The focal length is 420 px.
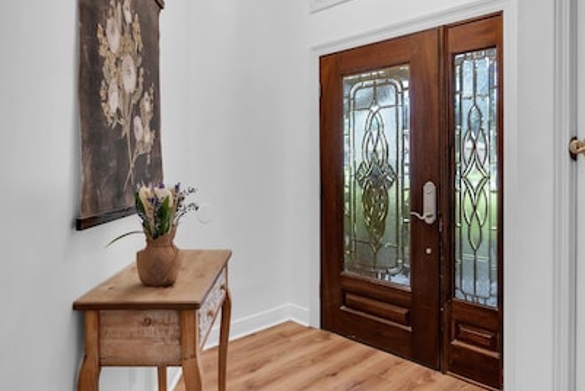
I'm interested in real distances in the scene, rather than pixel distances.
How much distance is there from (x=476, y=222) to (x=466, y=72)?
816mm

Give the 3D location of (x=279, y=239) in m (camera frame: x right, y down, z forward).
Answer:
(-0.11, 0.32, 3.13)

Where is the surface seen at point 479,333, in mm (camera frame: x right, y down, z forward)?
(982, 721, 2333)

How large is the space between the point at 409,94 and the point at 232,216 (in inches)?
53.9

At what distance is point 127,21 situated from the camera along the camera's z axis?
1495 mm

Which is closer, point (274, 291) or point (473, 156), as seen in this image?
point (473, 156)

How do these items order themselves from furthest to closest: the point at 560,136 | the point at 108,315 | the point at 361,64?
the point at 361,64, the point at 108,315, the point at 560,136

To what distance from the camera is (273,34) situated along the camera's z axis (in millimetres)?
2992

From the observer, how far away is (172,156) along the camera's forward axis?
2221mm

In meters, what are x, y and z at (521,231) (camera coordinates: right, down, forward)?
(0.54, 0.08, 1.02)

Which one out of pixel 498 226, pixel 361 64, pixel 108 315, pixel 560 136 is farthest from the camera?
pixel 361 64

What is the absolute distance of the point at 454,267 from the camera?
2.42m

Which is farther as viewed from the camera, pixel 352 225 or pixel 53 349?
pixel 352 225

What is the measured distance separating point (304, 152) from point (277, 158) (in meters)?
0.20

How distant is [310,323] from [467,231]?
1.34m

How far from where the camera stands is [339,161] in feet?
9.56

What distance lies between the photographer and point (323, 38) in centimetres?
290

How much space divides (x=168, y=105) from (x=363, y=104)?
130cm

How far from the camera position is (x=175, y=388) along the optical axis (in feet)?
7.35

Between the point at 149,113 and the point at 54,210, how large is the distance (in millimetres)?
756

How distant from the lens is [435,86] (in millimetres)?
2392

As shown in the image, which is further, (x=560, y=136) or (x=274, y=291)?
(x=274, y=291)

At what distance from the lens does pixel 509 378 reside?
2.21 meters
